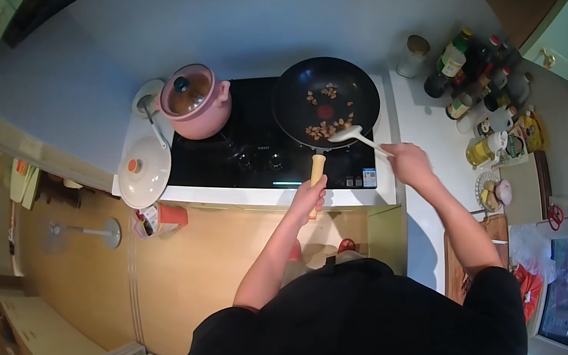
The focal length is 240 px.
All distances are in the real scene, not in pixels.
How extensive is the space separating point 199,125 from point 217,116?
0.062 m

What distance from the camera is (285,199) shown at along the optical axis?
0.792 m

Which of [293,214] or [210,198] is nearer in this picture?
[293,214]

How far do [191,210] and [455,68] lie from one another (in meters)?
1.683

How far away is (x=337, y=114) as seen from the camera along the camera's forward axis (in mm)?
736

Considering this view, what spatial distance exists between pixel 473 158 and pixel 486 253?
0.490 m

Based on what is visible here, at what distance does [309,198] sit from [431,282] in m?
0.480

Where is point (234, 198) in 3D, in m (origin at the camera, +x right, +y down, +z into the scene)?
(-0.174, 0.074, 0.814)

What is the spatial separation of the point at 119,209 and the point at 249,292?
171.3 centimetres

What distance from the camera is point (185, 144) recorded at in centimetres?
84.6

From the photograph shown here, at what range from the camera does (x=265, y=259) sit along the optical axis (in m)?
0.481

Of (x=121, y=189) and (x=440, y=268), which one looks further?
(x=121, y=189)

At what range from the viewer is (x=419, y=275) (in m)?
0.588

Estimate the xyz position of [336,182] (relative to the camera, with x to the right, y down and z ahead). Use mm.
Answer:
(173, 16, 765)

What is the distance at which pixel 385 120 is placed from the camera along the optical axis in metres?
0.798

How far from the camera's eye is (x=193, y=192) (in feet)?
2.693

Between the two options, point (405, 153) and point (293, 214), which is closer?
point (405, 153)

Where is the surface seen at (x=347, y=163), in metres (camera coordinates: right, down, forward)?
(0.226, -0.049, 0.822)

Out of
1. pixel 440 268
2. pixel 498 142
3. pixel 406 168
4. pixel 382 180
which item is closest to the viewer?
pixel 406 168

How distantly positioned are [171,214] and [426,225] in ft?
4.715

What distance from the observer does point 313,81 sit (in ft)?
2.506

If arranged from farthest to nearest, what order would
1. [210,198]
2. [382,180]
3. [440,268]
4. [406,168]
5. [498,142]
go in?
[210,198], [382,180], [440,268], [498,142], [406,168]

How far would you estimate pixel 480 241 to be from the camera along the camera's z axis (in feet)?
1.017
